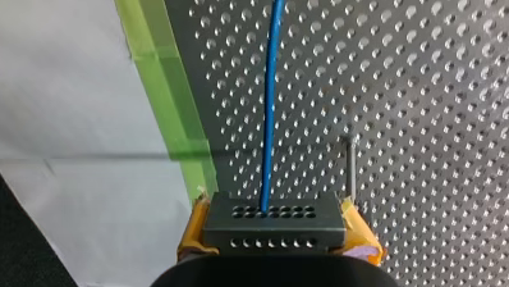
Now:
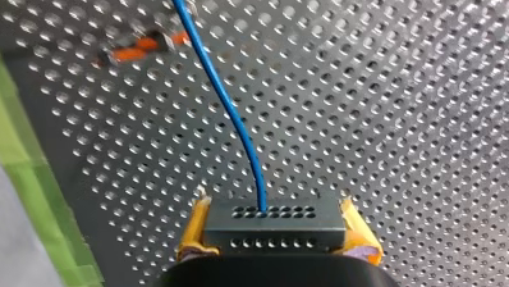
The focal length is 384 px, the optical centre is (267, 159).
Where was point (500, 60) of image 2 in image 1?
out of view
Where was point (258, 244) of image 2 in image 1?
moved
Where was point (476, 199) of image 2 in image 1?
out of view
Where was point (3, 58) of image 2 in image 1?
[213, 154]
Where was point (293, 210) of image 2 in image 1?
on the gripper
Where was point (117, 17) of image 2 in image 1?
[300, 142]
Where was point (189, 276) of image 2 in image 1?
on the gripper
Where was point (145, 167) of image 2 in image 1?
hidden
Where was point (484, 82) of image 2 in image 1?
out of view
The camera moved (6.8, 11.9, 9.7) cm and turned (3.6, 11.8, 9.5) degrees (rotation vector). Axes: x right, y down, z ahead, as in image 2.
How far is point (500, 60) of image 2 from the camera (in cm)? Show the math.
Match in image 1: out of view, so can't triangulate
Estimated depth ~ 33.9 cm
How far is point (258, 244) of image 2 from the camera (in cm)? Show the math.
Match in image 1: it moved, so can't triangulate
Estimated depth ~ 11.3 cm
